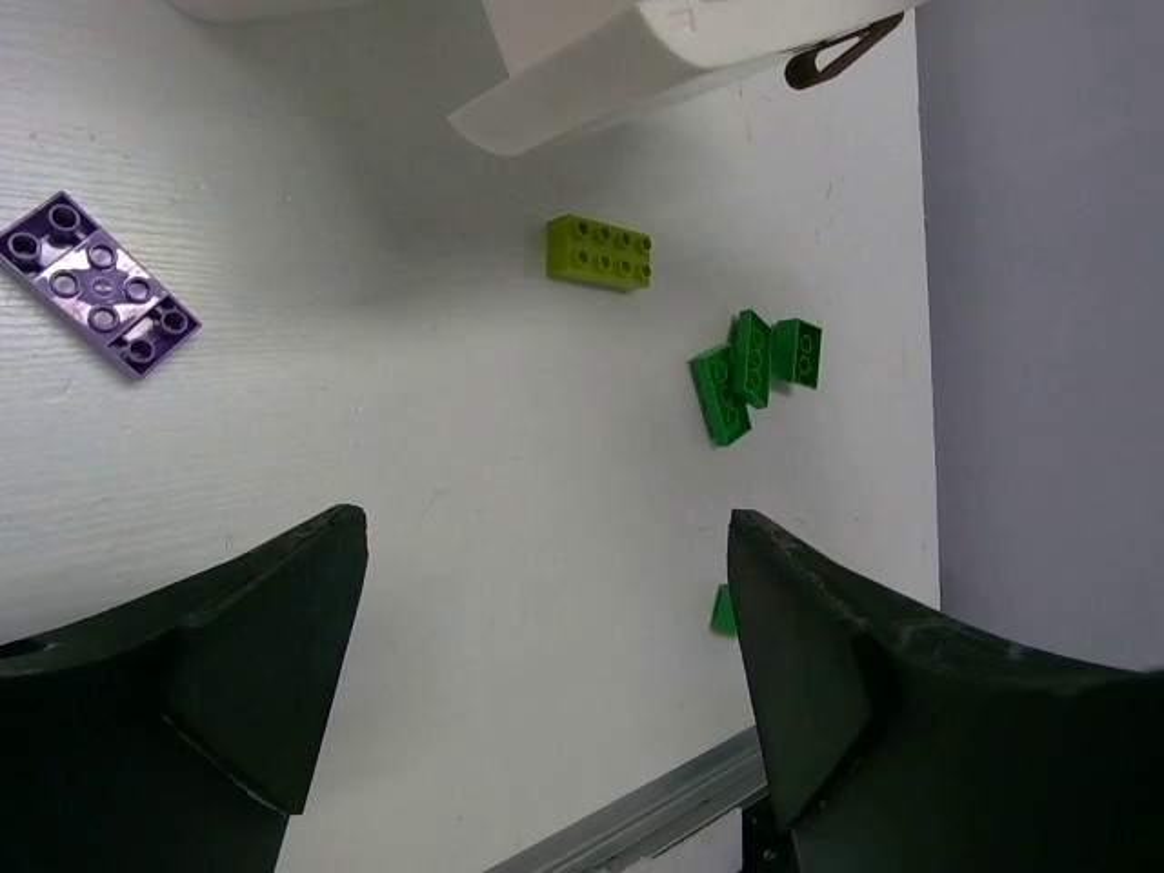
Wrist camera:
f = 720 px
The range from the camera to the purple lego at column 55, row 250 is ten inches.
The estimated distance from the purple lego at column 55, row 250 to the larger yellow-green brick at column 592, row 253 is ten inches.
